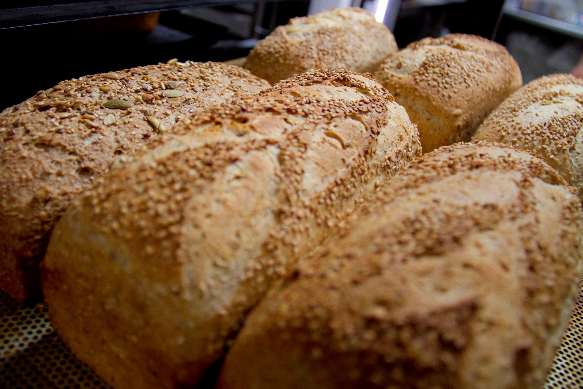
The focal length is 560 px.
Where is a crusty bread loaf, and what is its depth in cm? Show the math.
Location: (322, 45)
Opposite edges: (246, 59), (392, 34)
Apparent span = sqrt((392 - 246)**2 + (59 - 34)**2) = 148 px
True span ~ 19.0 cm
Depth = focal length * true span / apparent span = 560 * 19.0 / 148 = 71.9 cm
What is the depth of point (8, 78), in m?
0.594
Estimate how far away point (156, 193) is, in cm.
41.1
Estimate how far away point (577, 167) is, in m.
0.585
